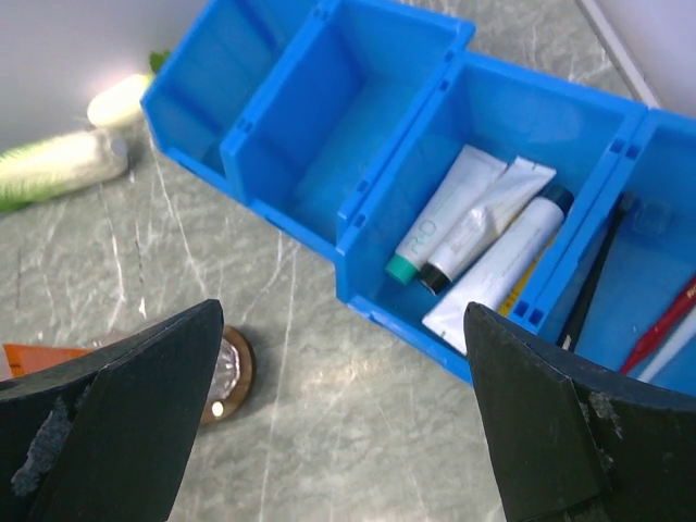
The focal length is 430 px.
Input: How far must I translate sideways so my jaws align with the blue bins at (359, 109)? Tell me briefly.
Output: I'd say 0.6 cm right.
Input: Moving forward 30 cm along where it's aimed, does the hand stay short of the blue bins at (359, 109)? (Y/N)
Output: Y.
